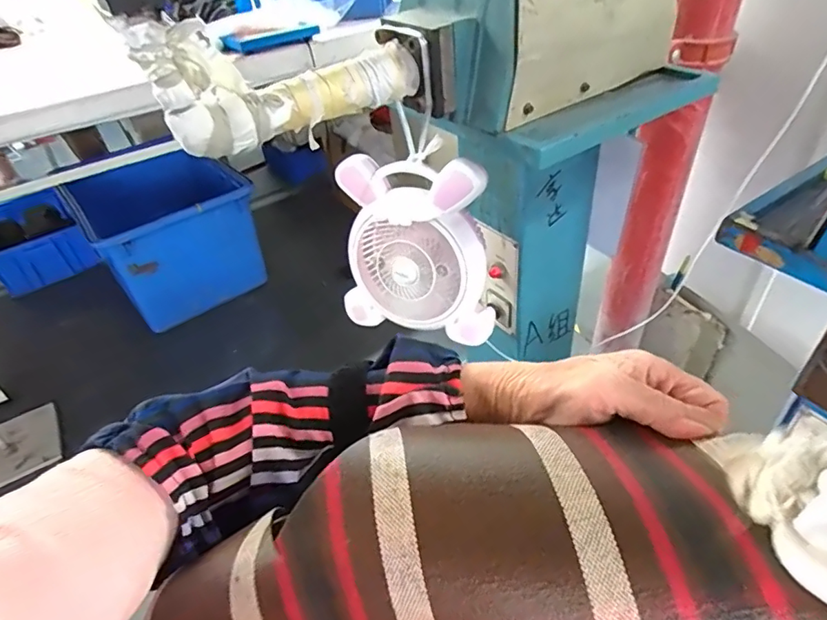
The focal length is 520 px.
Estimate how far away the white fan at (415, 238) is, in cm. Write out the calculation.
Edge pixels: (461, 157), (461, 345)
Physical size ≈ 29.3 cm
Apparent size = 345 − 157 = 188 px
Distance = focal length × physical size / apparent size = 520 × 29.3 / 188 = 81.0 cm
